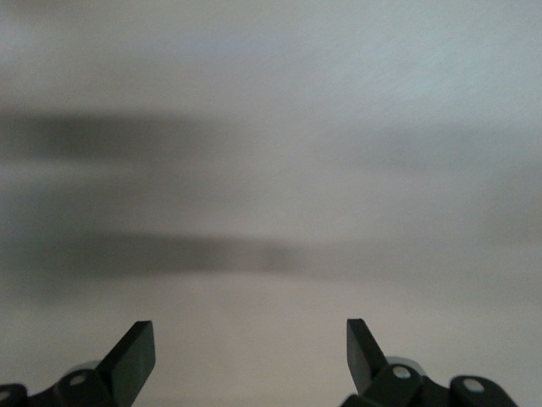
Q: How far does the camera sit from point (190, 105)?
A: 22.1 centimetres.
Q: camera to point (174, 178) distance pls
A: 23.6 centimetres.
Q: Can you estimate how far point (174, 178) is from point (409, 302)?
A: 21.7 centimetres.
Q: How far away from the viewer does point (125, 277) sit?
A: 25.8 centimetres.
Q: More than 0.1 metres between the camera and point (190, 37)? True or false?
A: True.
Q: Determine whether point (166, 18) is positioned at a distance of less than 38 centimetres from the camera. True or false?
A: True.
